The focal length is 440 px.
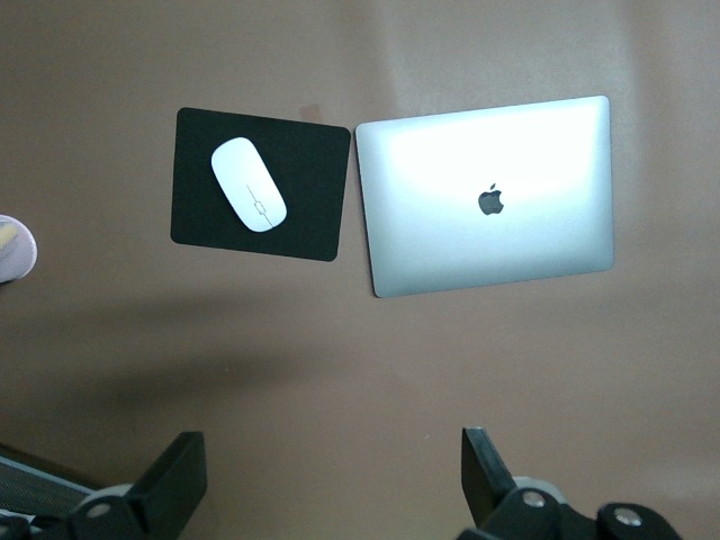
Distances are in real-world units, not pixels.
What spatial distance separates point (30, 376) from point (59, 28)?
427 millimetres

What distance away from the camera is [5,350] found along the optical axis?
55.6 cm

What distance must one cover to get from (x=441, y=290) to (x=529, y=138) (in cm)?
21.1

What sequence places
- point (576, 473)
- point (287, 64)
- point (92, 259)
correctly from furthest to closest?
point (576, 473), point (92, 259), point (287, 64)

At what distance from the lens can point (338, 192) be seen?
0.529 m

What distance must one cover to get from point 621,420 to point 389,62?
0.553 metres

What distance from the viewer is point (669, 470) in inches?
23.56

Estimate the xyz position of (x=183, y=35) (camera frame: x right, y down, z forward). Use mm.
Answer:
(-207, -276, 498)

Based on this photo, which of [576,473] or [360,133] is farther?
[576,473]

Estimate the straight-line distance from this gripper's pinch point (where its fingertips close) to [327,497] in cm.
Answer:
49.8

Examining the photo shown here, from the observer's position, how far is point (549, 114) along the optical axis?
516 millimetres

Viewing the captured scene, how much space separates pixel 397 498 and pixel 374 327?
0.812 ft

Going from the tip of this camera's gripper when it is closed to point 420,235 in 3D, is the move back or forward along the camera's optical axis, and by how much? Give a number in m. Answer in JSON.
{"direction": "forward", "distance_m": 0.372}

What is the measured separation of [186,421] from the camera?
0.575 metres

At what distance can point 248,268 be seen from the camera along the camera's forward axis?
1.782ft

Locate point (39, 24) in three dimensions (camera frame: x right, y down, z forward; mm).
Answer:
(-368, -285, 494)

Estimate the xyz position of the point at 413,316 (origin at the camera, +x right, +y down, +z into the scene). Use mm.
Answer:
(64, 53, 556)

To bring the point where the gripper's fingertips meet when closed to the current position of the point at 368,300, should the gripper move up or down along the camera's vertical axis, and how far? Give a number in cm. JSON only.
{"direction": "up", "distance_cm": 2.9}

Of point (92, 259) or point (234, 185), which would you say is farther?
point (92, 259)

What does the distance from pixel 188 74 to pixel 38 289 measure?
1.072 ft

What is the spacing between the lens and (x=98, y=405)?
1.869ft

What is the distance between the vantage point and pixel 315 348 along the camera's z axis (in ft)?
1.843

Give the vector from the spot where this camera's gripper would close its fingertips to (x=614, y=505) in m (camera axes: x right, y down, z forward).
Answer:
(0.069, -0.008, -0.063)

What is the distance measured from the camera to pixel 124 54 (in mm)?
500

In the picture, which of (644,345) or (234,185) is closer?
(234,185)

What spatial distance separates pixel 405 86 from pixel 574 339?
0.384 meters

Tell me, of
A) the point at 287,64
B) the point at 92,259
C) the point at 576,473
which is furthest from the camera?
the point at 576,473
